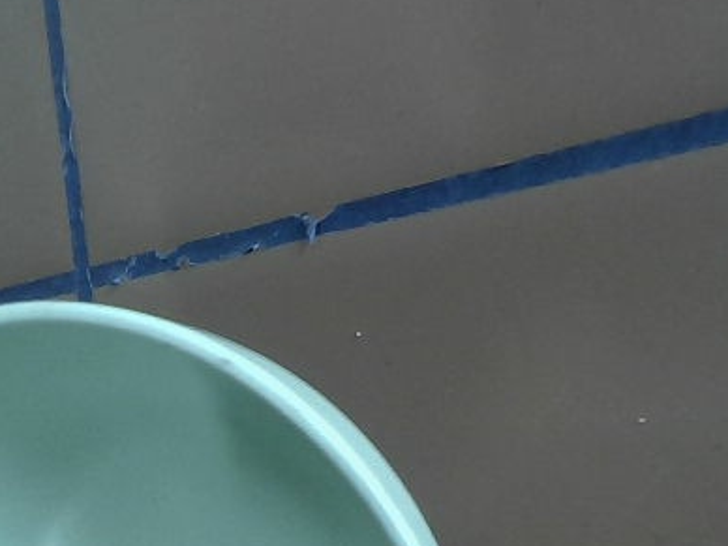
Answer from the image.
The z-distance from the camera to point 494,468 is 0.285 meters.
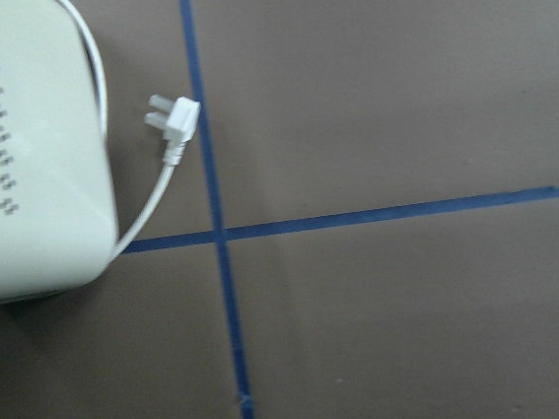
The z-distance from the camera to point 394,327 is 0.360 meters.
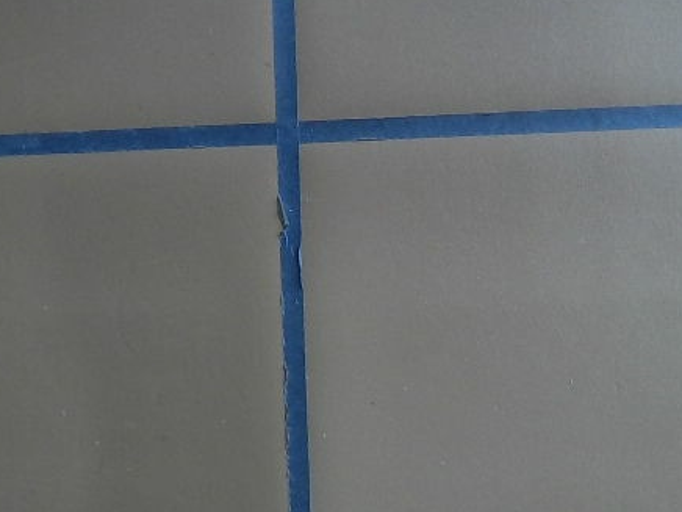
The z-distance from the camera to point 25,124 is 0.336 meters.
